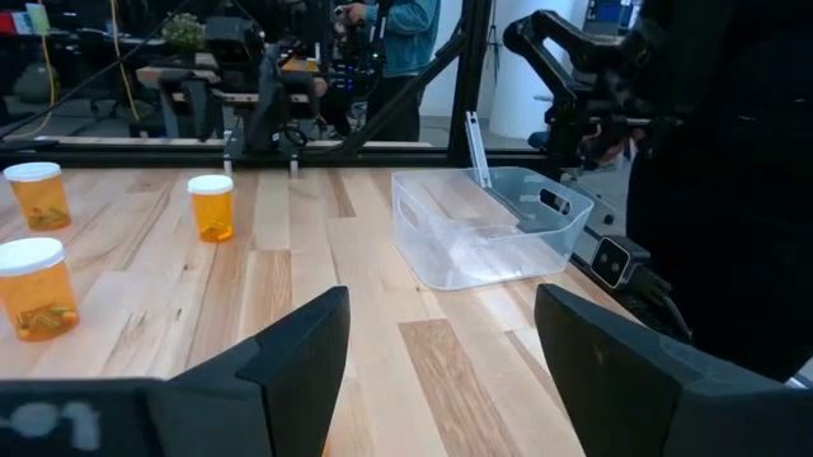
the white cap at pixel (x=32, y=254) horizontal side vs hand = left
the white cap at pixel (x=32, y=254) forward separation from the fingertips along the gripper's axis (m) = 0.174
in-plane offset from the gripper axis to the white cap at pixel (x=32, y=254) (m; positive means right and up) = -0.284, -0.060
